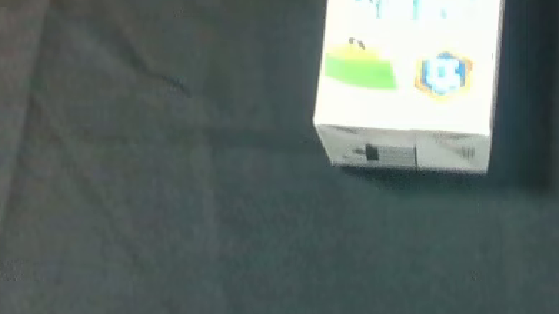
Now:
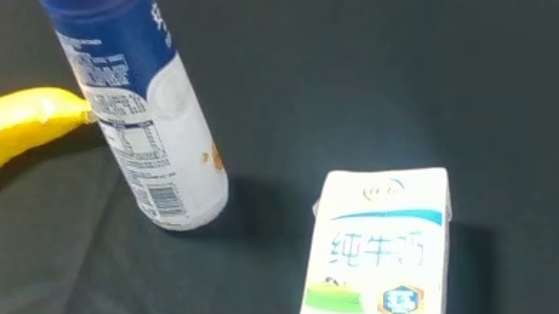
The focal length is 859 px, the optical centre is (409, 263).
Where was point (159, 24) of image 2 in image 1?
out of view
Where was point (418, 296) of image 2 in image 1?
[465, 67]
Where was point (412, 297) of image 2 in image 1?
[457, 69]
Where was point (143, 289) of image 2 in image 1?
[129, 22]
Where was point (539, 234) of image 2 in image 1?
out of view
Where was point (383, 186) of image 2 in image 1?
out of view
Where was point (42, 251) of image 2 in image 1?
out of view
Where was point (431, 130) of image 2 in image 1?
out of view
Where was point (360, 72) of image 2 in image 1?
out of view
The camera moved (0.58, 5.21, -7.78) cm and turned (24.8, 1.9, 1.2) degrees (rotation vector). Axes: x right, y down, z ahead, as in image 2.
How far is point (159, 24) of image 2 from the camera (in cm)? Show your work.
Match in image 1: out of view, so can't triangulate
Estimated depth ≈ 38.3 cm
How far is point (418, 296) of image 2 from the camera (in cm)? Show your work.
Match in image 1: (465, 67)
Lens distortion: small
With the camera's turn undone = (465, 67) rotated by (-24.8, -1.9, -1.2) degrees = (436, 444)
Parallax in y = 444 - 296 = 148 px
Pixels from centre = 444 - 263 = 181 px
Depth = (focal length * move down - pixels from centre * move ahead) / parallax = (859 * 5.21 - 181 * (-7.78)) / 148 = (4475.39 - (-1408.18)) / 148 = 5883.57 / 148 = 39.8 cm
